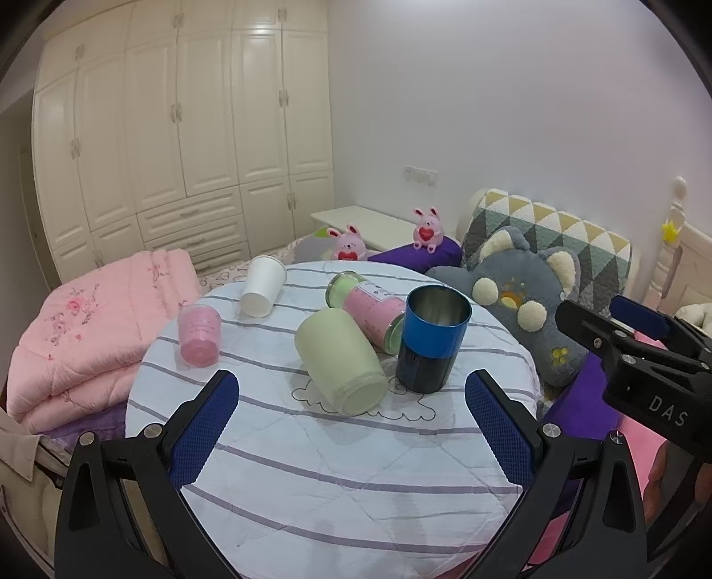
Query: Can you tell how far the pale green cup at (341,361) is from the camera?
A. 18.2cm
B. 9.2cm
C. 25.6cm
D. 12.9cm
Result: C
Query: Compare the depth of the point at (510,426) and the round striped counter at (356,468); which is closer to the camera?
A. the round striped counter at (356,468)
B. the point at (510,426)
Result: B
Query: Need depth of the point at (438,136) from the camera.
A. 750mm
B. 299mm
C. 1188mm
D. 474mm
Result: C
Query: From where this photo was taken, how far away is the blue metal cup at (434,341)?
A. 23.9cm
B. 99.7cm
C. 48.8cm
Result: A
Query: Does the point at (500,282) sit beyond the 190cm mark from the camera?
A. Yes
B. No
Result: B
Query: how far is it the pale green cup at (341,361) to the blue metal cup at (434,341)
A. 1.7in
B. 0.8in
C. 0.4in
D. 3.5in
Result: D
